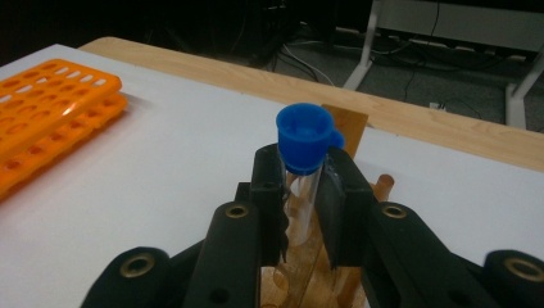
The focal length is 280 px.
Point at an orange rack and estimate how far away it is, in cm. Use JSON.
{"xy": [60, 99], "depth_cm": 29.1}
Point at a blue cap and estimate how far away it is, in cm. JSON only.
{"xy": [308, 134], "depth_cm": 8.0}
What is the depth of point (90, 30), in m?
1.22
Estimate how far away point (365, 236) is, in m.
0.08
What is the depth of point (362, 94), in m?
0.40
